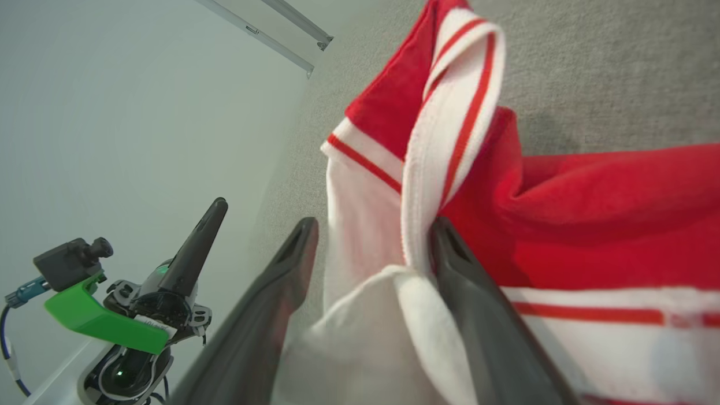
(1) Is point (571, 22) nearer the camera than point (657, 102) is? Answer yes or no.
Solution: No.
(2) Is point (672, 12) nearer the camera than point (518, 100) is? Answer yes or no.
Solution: Yes.
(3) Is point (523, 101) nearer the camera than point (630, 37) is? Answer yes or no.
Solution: No.
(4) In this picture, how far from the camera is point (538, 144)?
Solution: 14.3 centimetres.
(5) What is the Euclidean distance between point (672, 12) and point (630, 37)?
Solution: 1.6 centimetres.
